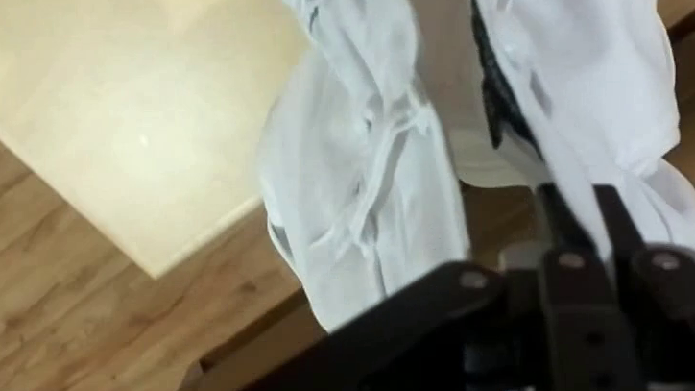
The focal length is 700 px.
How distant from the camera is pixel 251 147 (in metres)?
0.869

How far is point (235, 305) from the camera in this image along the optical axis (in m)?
1.398

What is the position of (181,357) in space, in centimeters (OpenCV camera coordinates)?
(-31.4, 31.4, 145.0)

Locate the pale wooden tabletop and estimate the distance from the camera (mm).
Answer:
(126, 88), 844 mm

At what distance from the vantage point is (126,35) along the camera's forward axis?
32.29 inches

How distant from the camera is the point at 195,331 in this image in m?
1.424

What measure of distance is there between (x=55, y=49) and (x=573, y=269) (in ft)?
2.667

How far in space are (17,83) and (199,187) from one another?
224 millimetres

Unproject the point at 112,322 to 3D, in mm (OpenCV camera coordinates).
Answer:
(-434, 237, 1424)

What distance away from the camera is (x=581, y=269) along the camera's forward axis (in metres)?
0.122

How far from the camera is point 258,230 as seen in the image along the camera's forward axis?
1.328m

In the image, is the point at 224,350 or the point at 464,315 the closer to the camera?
the point at 464,315

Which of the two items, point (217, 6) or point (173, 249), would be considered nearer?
point (217, 6)

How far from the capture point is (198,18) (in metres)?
0.809

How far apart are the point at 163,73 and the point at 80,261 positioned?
0.655 meters

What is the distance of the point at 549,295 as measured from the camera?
11.4 centimetres

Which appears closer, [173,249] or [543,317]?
[543,317]

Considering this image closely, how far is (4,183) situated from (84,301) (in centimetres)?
25.8
